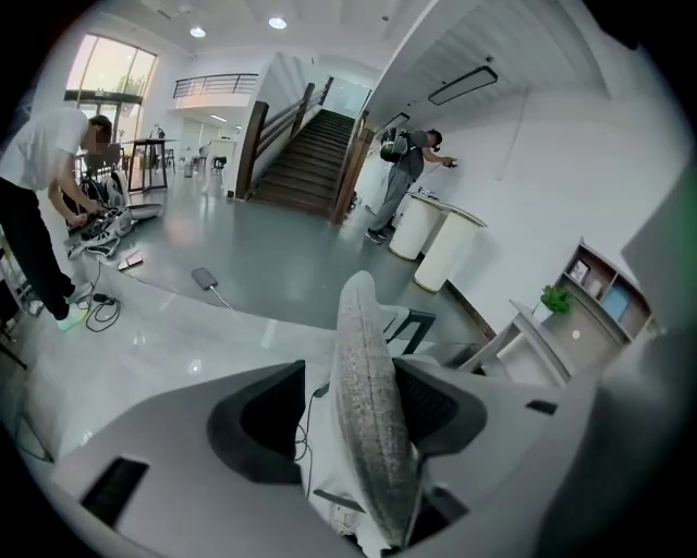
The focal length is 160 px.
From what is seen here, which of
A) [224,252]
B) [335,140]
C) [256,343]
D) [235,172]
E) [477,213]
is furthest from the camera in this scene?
[335,140]

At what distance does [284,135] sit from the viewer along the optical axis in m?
2.495

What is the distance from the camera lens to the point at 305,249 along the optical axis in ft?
4.151

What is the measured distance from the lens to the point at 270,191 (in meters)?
2.169

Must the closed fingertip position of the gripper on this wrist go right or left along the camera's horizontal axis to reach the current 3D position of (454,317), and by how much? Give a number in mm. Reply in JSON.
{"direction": "right", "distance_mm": 860}

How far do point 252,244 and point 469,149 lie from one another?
8.858 feet

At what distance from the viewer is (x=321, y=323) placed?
72.2 centimetres

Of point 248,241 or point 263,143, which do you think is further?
point 263,143

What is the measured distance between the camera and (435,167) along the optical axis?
7.149 ft

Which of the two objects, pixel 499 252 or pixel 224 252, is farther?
pixel 499 252

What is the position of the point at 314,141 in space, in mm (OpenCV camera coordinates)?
(-747, -3073, 2974)

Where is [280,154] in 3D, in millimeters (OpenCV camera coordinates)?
(-1265, -2356, 2519)

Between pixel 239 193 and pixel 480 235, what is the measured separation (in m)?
2.927

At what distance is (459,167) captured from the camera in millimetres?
1687

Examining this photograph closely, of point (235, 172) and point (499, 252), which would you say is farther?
point (235, 172)

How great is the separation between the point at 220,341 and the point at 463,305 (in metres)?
1.920

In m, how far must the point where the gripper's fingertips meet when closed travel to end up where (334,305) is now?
0.750

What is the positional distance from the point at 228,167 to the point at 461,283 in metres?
3.138

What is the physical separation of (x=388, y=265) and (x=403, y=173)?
3.872 ft

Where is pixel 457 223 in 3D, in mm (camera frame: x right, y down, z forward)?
(883, -447, 1141)

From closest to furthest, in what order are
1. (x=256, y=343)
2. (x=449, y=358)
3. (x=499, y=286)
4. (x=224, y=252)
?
1. (x=256, y=343)
2. (x=224, y=252)
3. (x=449, y=358)
4. (x=499, y=286)

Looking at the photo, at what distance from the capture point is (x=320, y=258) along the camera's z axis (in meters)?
1.223

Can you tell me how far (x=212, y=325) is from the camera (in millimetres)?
632

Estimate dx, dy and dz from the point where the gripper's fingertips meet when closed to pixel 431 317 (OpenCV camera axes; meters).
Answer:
(0.243, 0.061, 0.345)

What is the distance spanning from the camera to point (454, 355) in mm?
986

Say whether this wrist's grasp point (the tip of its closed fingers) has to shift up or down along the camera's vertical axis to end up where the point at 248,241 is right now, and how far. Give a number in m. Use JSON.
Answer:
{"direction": "up", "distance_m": 0.332}

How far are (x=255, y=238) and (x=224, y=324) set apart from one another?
0.751m
